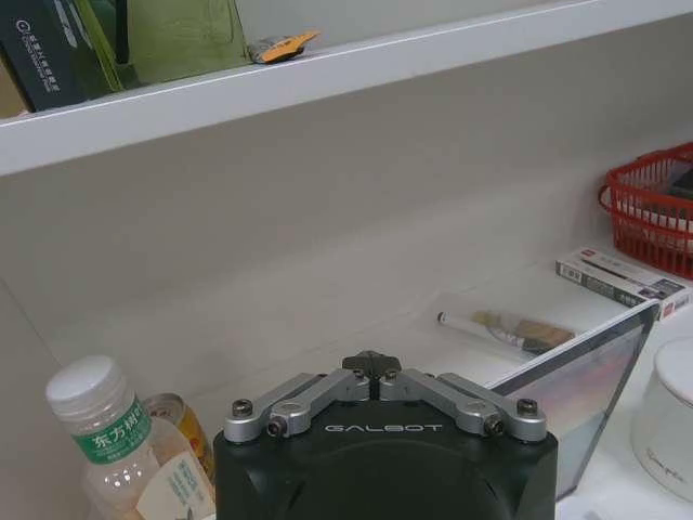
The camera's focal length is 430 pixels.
Give me the range from the camera to point column 646, row 99.
0.594 m
which one closer to camera, point column 362, row 124 or point column 547, row 26?
Point column 547, row 26
Say the depth of point column 218, row 172.
0.426 m
Where along the depth axis is point column 530, row 243, counting from the camera?
0.621 m
What's the camera depth reading for point column 534, row 275?
0.617 m
How far back from the lens is point column 348, row 193?
0.485 m
